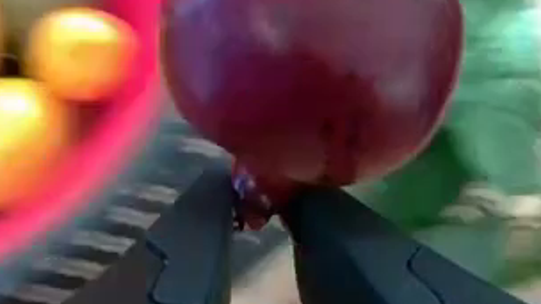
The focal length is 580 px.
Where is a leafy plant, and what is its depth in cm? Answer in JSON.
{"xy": [481, 169], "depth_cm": 25.5}
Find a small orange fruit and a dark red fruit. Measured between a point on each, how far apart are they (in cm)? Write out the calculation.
Small orange fruit: at (82, 45), depth: about 19.0 cm
Dark red fruit: at (315, 16), depth: about 7.3 cm
Difference in the image plane: about 5.5 cm
Depth difference = 19.0 - 7.3 = 11.7 cm
Distance = sqrt(difference in the image plane^2 + depth difference^2) = sqrt(5.5^2 + 11.7^2) = 12.9 cm
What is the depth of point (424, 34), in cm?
7.7
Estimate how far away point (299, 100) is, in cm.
7.6
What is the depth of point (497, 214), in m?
0.30
